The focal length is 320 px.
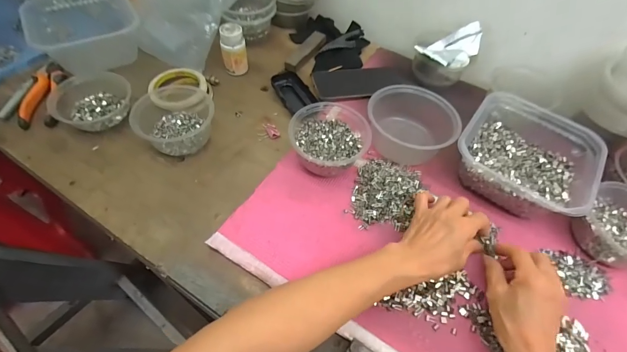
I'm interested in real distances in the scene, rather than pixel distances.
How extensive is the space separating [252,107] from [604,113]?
56.1 cm

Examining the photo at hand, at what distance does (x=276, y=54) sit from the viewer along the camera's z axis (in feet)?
2.107

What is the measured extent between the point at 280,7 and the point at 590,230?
0.636m

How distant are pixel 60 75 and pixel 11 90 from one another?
0.282 feet

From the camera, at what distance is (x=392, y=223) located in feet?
1.449

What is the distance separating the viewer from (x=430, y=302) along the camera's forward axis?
381 mm

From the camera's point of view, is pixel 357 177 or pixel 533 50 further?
pixel 533 50

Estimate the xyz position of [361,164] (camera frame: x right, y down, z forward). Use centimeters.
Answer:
(7.4, -1.8, 49.5)

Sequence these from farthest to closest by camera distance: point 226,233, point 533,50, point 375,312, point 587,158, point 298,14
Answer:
point 298,14, point 533,50, point 587,158, point 226,233, point 375,312

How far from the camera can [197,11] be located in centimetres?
57.7

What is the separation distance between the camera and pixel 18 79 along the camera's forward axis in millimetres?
568

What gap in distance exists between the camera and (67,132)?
1.641 ft

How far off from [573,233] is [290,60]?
535 millimetres

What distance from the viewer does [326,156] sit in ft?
1.533

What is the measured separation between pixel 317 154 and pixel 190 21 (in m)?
0.357

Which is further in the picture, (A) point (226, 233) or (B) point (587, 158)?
(B) point (587, 158)

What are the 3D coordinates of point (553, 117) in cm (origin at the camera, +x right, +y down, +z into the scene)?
(35.7, -8.8, 47.7)

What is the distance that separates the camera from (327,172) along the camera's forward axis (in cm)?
45.2

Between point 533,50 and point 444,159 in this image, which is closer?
point 444,159

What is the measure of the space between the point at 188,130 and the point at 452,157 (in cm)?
41.4

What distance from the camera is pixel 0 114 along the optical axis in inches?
19.37

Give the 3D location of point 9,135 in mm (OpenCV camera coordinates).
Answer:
(-459, -61, 482)

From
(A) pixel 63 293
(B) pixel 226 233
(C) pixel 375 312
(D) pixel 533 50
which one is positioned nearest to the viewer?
(C) pixel 375 312
